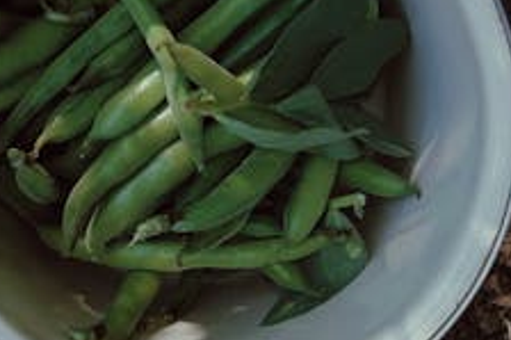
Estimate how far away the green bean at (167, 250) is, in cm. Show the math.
Opposite edges: (44, 243), (323, 246)
Real span ≈ 9.7 cm
Span in pixels = √((323 - 44)² + (246 - 243)²) = 279 px
Focal length ≈ 1190 px
Distance from the camera = focal length × real span / span in pixels = 1190 × 9.7 / 279 = 41.4 cm
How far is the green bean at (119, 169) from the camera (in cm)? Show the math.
Opposite edges: (171, 113), (60, 228)
Real span ≈ 5.5 cm
Span in pixels = √((171 - 60)² + (228 - 113)²) = 160 px
Distance from the camera = focal length × real span / span in pixels = 1190 × 5.5 / 160 = 40.9 cm
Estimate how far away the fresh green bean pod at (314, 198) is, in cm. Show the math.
Opposite edges: (326, 157), (292, 241)
Real span ≈ 3.1 cm
Span in pixels = √((326 - 292)² + (241 - 157)²) = 91 px
Distance from the camera = focal length × real span / span in pixels = 1190 × 3.1 / 91 = 40.5 cm
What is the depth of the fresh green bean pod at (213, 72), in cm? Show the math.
Opposite edges: (170, 46), (247, 97)
Real span ≈ 3.0 cm
Span in pixels = √((247 - 170)² + (97 - 46)²) = 92 px
Distance from the camera = focal length × real span / span in pixels = 1190 × 3.0 / 92 = 38.8 cm
